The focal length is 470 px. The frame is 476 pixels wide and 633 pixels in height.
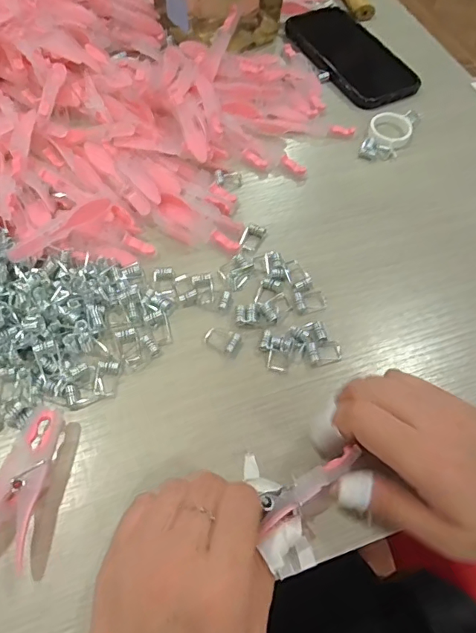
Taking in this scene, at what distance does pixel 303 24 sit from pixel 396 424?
18.28 inches

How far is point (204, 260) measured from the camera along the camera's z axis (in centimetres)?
34.1

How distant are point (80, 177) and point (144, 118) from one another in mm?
79

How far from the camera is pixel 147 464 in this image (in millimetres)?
276

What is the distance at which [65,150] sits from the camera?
14.76 inches

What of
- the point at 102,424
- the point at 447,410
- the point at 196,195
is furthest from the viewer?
the point at 196,195

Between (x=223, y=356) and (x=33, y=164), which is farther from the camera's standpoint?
(x=33, y=164)

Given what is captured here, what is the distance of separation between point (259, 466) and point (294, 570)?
0.178 feet

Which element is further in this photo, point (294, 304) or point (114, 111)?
point (114, 111)

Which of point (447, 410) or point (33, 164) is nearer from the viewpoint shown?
point (447, 410)

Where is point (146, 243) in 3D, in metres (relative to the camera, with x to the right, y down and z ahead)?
(-0.068, -0.054, 0.340)

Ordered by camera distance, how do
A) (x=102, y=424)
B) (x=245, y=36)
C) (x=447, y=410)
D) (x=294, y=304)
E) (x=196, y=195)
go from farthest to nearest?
(x=245, y=36), (x=196, y=195), (x=294, y=304), (x=102, y=424), (x=447, y=410)

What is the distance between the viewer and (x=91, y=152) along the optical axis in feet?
1.191

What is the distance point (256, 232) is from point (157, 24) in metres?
0.280

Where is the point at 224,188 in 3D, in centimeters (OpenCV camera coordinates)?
(-1.1, -10.5, 37.7)

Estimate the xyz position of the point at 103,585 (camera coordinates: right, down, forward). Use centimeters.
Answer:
(-6.0, 12.1, 21.1)

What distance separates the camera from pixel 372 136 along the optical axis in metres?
0.416

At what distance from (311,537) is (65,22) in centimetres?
48.3

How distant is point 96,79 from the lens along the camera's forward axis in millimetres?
405

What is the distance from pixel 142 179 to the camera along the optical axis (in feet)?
1.172

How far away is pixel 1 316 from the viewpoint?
291 millimetres

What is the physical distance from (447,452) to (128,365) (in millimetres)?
187

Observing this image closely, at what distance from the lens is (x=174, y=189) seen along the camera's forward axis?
360 mm
